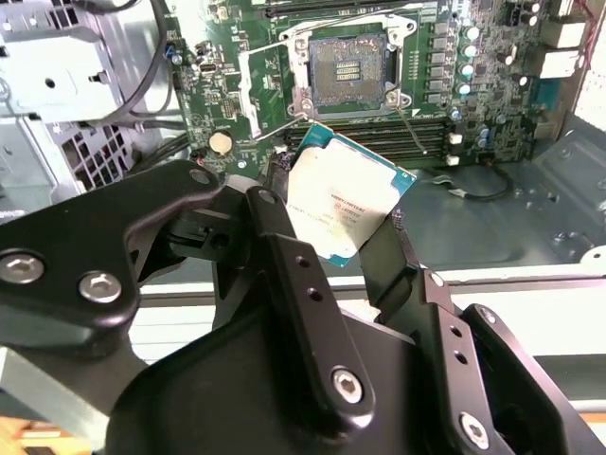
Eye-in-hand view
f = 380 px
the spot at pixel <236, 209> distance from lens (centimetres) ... 11
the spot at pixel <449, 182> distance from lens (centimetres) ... 32
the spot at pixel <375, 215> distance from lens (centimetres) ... 15
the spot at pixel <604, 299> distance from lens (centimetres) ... 23
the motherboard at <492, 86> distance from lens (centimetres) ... 30
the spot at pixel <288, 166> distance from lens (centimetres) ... 14
